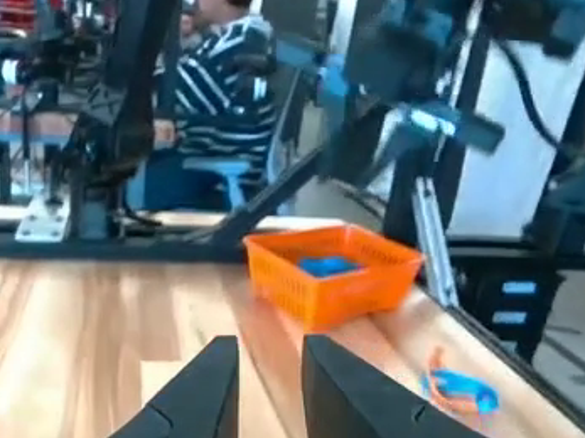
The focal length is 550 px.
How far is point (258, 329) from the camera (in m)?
0.491
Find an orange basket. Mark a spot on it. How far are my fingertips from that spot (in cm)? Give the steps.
Where the fingertips would meet: at (276, 362), depth ~ 11.0 cm
Orange basket: at (326, 302), depth ~ 48.5 cm
Forward = object depth - fingertip depth = 48.5 - 11.0 = 37.5 cm
Right of the fingertips ~ 7.9 cm
Down from the fingertips ~ 1.2 cm
Straight-line distance = sqrt(forward**2 + right**2 + down**2) = sqrt(37.5**2 + 7.9**2 + 1.2**2) = 38.3 cm
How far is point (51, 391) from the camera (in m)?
0.380
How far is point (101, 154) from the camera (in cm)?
54.9
